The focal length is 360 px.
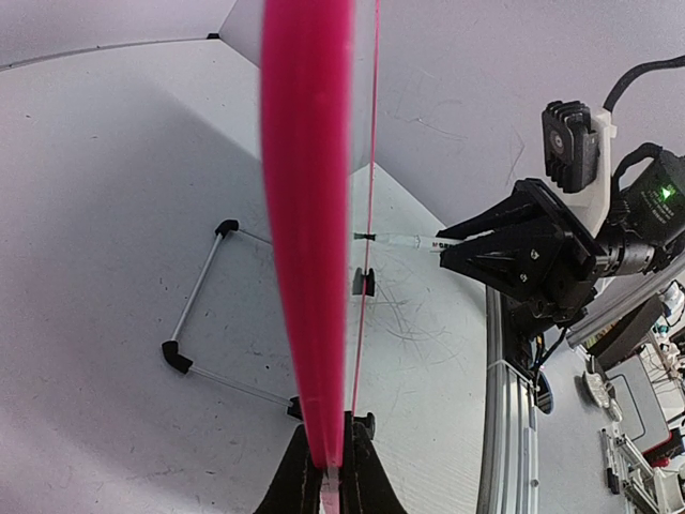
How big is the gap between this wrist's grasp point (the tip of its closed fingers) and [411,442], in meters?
0.258

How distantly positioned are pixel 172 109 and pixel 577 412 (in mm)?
858

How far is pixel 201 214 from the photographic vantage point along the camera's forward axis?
329mm

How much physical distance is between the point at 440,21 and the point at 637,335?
4.864 feet

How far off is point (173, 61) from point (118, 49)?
0.092m

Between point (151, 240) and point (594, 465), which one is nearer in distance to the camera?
point (151, 240)

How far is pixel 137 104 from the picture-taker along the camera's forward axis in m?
0.365

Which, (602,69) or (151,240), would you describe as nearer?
(151,240)

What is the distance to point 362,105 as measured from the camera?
0.657 meters

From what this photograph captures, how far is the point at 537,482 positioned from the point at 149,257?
19.49 inches

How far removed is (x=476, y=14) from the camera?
51.2cm

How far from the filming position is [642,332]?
1.193m

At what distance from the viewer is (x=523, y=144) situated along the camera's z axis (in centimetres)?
58.9

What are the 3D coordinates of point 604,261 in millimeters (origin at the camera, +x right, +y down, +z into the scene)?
(177, 8, 193)

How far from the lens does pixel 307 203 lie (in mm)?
32

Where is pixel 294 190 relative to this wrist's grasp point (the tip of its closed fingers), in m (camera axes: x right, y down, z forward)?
(-0.004, -0.057, -0.062)

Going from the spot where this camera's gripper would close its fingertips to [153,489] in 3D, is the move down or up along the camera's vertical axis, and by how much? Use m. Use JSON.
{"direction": "down", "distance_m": 0.090}

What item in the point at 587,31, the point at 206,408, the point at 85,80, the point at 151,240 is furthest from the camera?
the point at 587,31

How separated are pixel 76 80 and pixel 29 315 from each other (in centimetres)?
30.2

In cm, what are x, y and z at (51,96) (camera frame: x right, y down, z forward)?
(-30.5, -16.6, 28.8)

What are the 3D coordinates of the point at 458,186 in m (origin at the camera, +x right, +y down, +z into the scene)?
(0.240, -0.122, 0.666)

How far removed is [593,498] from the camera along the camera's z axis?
41.7 cm

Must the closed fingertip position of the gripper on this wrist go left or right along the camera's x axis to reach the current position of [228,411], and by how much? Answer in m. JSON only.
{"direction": "left", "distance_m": 0.073}

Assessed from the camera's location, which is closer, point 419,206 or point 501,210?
point 501,210

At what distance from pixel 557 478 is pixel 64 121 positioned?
769 mm

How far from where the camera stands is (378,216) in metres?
0.540

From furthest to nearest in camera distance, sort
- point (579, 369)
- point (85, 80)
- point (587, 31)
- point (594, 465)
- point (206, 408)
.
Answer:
point (579, 369) > point (594, 465) > point (587, 31) > point (85, 80) > point (206, 408)
